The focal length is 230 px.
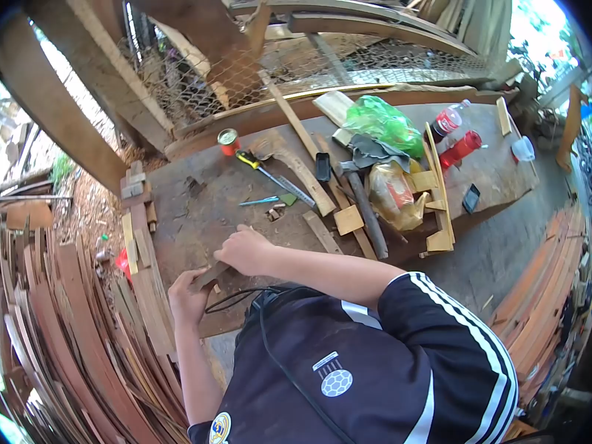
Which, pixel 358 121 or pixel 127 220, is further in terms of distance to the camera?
pixel 358 121

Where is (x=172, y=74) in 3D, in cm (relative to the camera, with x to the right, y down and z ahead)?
(-74.9, -92.8, 103.7)

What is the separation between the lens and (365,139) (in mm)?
793

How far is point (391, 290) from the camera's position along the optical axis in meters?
0.32

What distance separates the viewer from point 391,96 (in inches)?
39.60

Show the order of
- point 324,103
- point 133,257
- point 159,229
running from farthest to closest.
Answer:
point 324,103, point 159,229, point 133,257

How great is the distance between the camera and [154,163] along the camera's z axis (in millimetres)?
1342

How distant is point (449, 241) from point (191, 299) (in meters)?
0.87

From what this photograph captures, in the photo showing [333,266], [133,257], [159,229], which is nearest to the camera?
[333,266]

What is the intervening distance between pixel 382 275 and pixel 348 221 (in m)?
0.40

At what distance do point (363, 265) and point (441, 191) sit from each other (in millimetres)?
670

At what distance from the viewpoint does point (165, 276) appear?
73.6 cm

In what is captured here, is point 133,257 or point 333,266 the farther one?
point 133,257

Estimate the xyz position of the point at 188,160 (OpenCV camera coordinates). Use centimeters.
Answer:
(-42.8, -24.9, 81.6)

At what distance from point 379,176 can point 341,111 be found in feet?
1.15

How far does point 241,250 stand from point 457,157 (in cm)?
95.4

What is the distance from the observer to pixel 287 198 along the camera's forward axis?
79.9cm

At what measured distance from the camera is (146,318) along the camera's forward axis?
59.0 centimetres

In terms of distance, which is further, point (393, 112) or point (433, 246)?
point (393, 112)

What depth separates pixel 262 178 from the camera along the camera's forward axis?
80.2cm

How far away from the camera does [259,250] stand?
1.344 feet

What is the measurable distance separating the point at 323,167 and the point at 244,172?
289mm

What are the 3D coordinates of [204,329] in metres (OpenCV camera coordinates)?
(-0.325, 0.381, 0.698)
